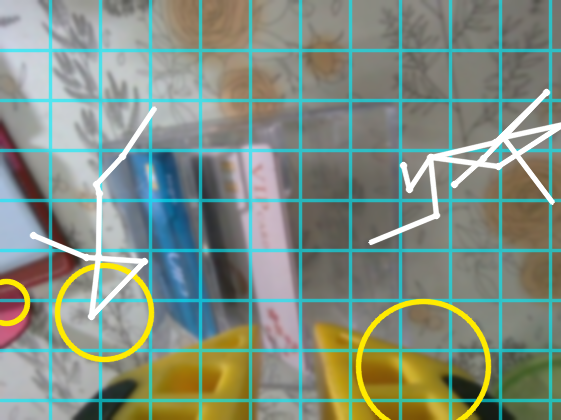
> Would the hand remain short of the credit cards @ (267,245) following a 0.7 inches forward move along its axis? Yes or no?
yes
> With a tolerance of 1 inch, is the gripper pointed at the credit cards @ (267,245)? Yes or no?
yes
